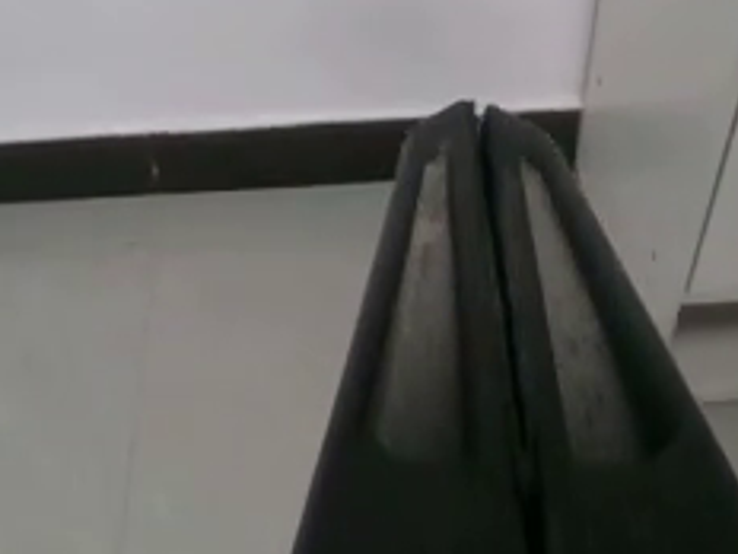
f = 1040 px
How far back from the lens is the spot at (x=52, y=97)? 73.0 centimeters.
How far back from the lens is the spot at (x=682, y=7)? 52.8 centimeters.
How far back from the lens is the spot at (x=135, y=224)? 78.1 centimeters.
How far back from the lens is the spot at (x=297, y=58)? 71.6 centimeters.
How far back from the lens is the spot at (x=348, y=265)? 75.5 centimeters.
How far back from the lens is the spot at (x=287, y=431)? 67.9 centimeters.
